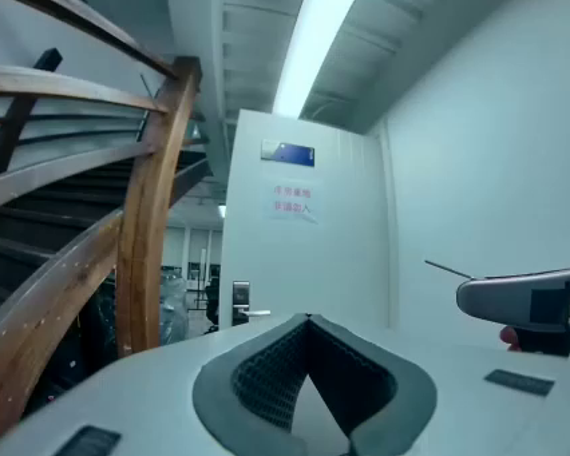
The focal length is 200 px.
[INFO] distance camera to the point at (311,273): 915 mm
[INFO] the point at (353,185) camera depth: 1028 mm
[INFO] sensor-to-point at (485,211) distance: 524 mm
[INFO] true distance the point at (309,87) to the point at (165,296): 1588 mm
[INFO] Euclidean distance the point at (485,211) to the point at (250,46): 1566 mm
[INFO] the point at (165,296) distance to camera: 1224 mm
